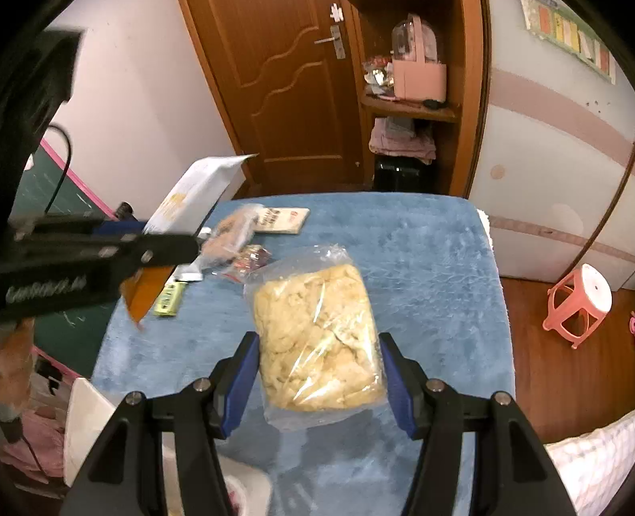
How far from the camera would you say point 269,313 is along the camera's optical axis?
0.118m

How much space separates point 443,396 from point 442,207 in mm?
372

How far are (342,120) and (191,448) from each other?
1.449 metres

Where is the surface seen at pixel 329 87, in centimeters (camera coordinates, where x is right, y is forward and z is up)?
(6.1, 106.9, 90.8)

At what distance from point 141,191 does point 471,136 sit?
1282 mm

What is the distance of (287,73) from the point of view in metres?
1.035

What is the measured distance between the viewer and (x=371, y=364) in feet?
0.328

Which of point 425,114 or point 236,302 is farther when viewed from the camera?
point 425,114

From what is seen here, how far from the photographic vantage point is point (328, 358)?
0.102 meters

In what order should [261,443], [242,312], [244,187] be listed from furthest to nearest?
[244,187]
[242,312]
[261,443]

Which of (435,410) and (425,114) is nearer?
(435,410)

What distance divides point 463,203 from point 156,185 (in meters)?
1.217

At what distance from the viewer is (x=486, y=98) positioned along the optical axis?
0.430m

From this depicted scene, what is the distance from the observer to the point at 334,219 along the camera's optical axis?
1.288ft

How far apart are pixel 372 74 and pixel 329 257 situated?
1.087m

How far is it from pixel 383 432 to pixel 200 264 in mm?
349

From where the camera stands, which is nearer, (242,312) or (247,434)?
(247,434)

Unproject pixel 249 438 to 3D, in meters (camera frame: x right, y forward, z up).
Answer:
(-0.077, 0.211, -0.201)

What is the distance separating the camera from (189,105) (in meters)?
1.026

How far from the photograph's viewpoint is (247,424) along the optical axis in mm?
222

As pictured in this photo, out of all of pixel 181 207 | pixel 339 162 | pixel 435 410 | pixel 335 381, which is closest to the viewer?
pixel 435 410

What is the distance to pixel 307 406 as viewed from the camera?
0.095 m

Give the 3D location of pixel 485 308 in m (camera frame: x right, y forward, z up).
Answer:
(0.213, 0.252, -0.060)
